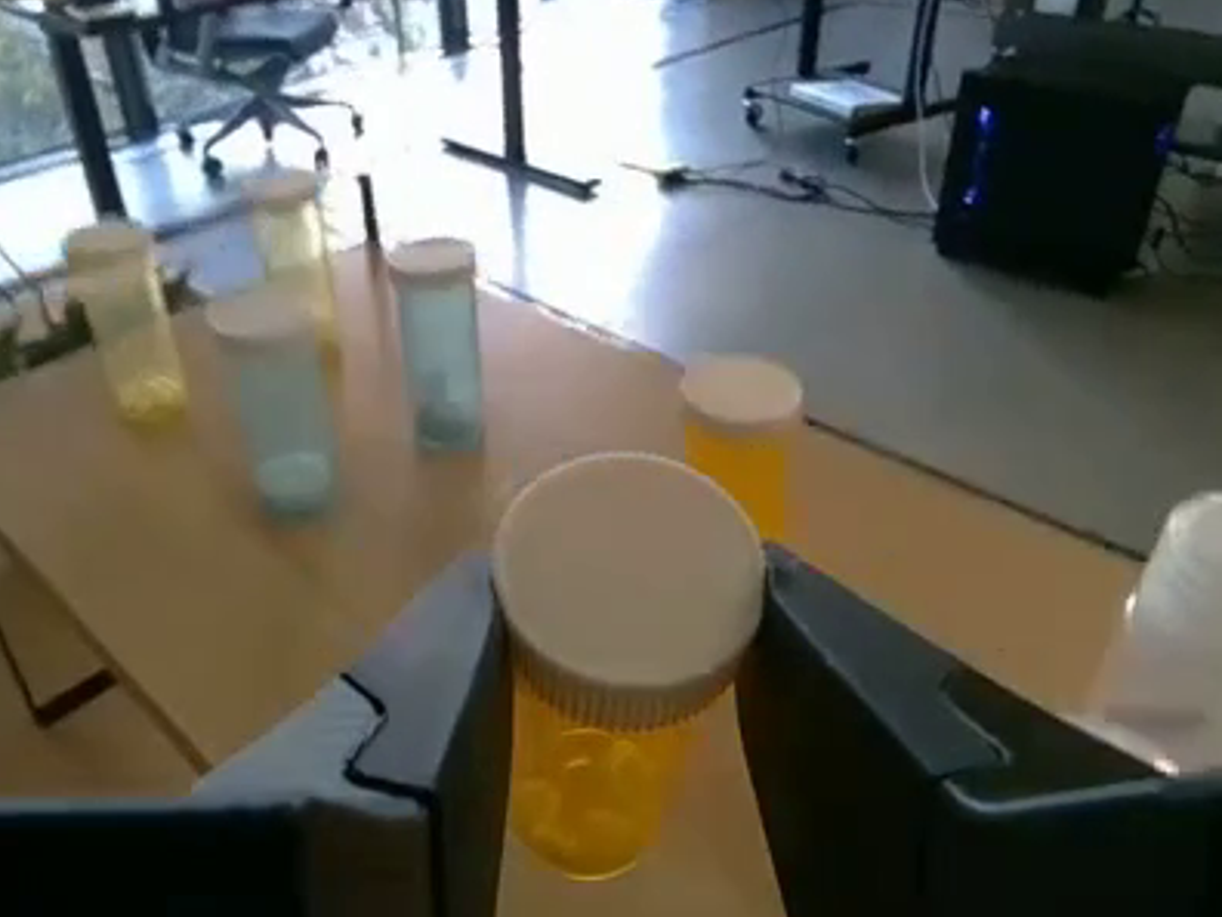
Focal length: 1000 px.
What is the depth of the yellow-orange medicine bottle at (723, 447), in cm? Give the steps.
Actual span ≈ 2.1 cm
Endpoints: (686, 447), (788, 447)
Span in the image = 788 - 686 = 102 px
Distance from the camera = focal length × actual span / span in the image = 1000 × 2.1 / 102 = 20.6 cm
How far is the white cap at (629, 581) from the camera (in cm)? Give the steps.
Actual span ≈ 2.6 cm
Endpoints: (629, 455), (629, 730)
Span in the image = 730 - 455 = 275 px
Distance from the camera = focal length × actual span / span in the image = 1000 × 2.6 / 275 = 9.5 cm
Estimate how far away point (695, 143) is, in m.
3.35
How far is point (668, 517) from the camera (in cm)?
9.5
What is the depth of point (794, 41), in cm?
439.1
